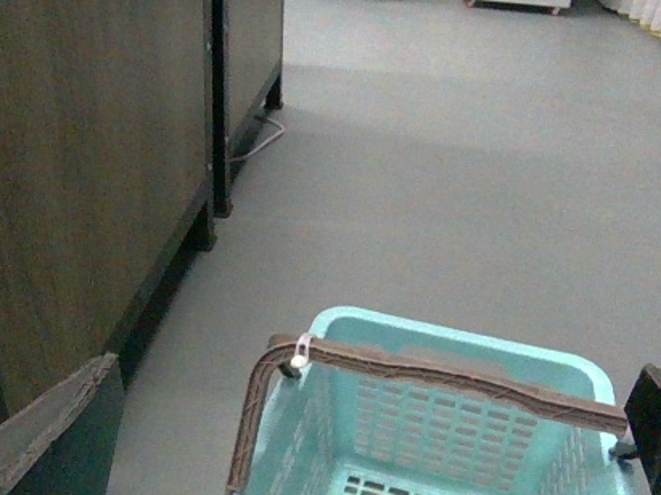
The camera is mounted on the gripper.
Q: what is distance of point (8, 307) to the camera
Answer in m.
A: 0.484 m
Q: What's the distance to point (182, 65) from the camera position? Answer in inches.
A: 34.2 in
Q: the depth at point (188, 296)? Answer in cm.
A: 95.7 cm
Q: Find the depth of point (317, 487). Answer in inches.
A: 25.3 in
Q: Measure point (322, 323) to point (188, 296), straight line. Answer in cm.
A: 38.2 cm
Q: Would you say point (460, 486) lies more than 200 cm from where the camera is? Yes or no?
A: no
